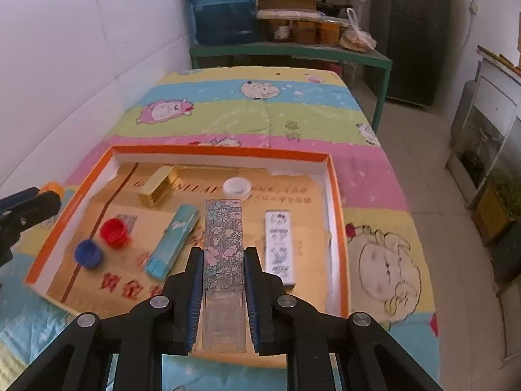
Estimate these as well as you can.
range to the gold box near [158, 185] = 27cm
depth of the white patterned box near [279, 247] = 21cm
the teal box near [173, 241]/the long flowered box near [224, 237] closer to camera = the long flowered box
